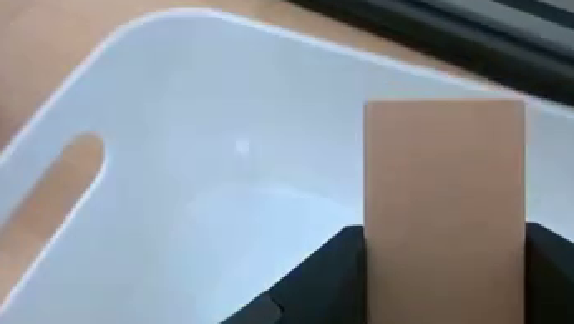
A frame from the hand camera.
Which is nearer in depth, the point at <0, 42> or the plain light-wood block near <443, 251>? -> The plain light-wood block near <443, 251>.
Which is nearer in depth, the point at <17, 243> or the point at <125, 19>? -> The point at <17, 243>.
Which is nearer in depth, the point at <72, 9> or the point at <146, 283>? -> The point at <146, 283>.
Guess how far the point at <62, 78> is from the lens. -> Approximately 261 mm.
